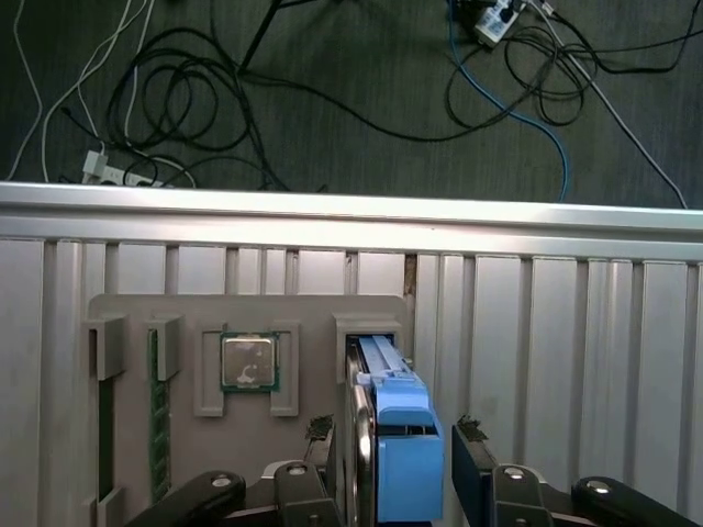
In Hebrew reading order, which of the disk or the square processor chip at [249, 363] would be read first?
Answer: The disk.
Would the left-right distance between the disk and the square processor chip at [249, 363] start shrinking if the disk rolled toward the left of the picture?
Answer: Yes.
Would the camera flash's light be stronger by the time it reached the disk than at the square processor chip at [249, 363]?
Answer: Yes.
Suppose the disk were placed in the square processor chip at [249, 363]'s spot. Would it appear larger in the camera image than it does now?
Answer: No.
